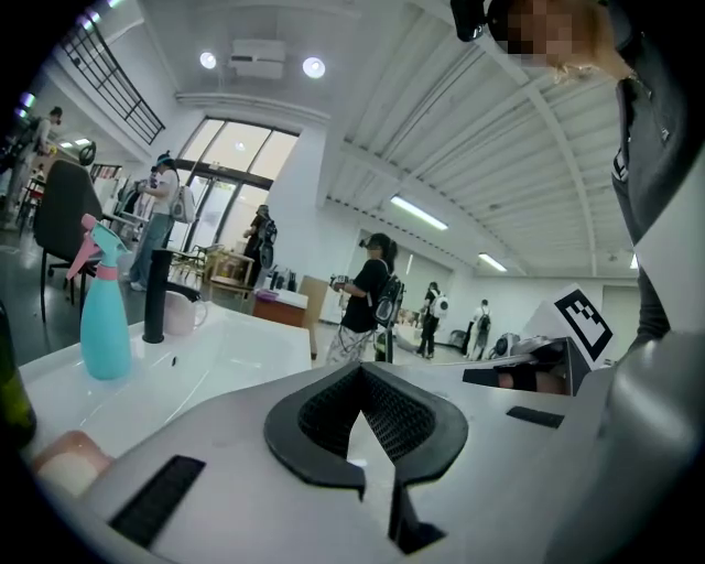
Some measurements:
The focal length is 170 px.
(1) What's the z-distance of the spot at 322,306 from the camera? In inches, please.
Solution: 148in
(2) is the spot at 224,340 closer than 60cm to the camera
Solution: yes
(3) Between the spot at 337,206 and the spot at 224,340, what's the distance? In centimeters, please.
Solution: 409cm
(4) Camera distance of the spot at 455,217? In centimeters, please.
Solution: 258cm
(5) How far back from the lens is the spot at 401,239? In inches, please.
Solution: 175in
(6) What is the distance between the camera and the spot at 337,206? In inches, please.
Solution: 155in
